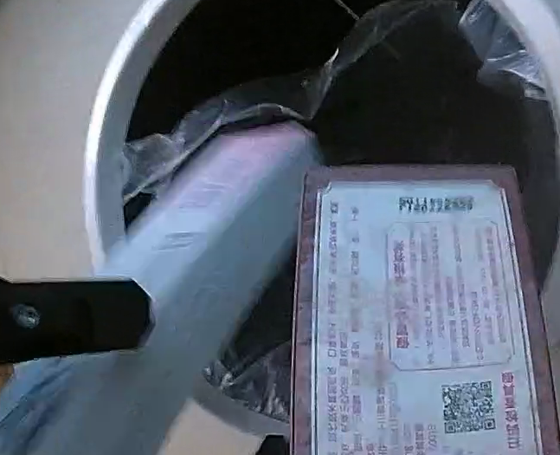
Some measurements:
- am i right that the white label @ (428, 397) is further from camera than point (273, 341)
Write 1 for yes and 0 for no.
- 0
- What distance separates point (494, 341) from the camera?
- 11.0 centimeters
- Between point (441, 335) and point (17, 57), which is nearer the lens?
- Point (441, 335)
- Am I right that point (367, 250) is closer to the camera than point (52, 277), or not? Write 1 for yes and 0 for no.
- 1
